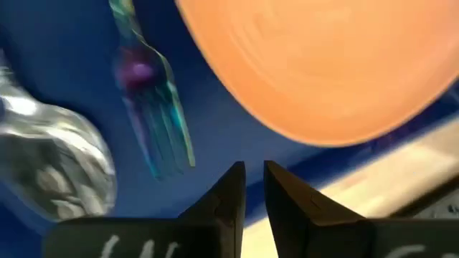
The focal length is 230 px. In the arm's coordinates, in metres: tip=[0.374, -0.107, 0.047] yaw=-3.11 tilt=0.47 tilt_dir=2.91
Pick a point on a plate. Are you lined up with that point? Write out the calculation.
Plate: at (323, 64)
Spot straight below the gripper: (212, 126)
Offset right in the picture ≈ 0.074 m
Offset up in the picture ≈ 0.035 m
Picture right, in the arm's axes = (cos(yaw), sin(yaw)) = (cos(-3.11), sin(-3.11)) = (-1.000, -0.032)
Picture up, in the arm's axes = (-sin(yaw), cos(yaw)) = (0.032, -1.000)
Move = offset right × picture right + offset up × picture up = 0.074 × (-1.000, -0.032) + 0.035 × (0.032, -1.000) = (-0.073, -0.037) m
Goal = tip + move = (0.374, -0.107) + (-0.073, -0.037) = (0.301, -0.144) m
Distance to move = √((-0.073)² + (-0.037)²) = 0.082 m
Lined up (within 0.02 m)? 0.082 ≥ 0.02, so no
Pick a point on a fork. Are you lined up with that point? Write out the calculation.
Fork: at (155, 129)
Spot straight below the gripper: (212, 126)
Offset right in the picture ≈ -0.036 m
Offset up in the picture ≈ 0.005 m
Picture right, in the arm's axes = (cos(yaw), sin(yaw)) = (cos(-3.11), sin(-3.11)) = (-1.000, -0.032)
Picture up, in the arm's axes = (-sin(yaw), cos(yaw)) = (0.032, -1.000)
Move = offset right × picture right + offset up × picture up = -0.036 × (-1.000, -0.032) + 0.005 × (0.032, -1.000) = (0.036, -0.004) m
Goal = tip + move = (0.374, -0.107) + (0.036, -0.004) = (0.410, -0.111) m
Distance to move = √(0.036² + (-0.004)²) = 0.036 m
Lined up (within 0.02 m)? 0.036 ≥ 0.02, so no
